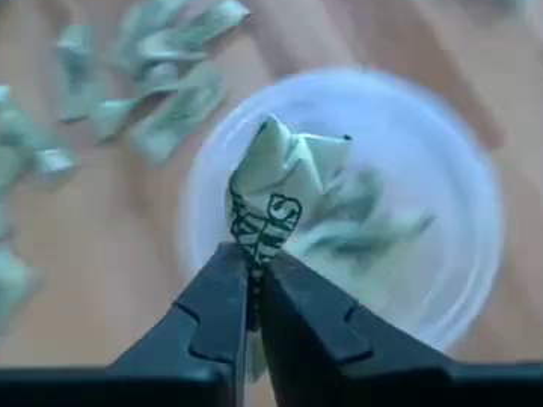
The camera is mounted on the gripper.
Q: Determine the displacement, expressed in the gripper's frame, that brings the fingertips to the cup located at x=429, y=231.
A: 9.6 centimeters to the right, 5.3 centimeters down, 11.9 centimeters forward.
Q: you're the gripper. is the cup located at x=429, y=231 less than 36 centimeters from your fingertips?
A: Yes.
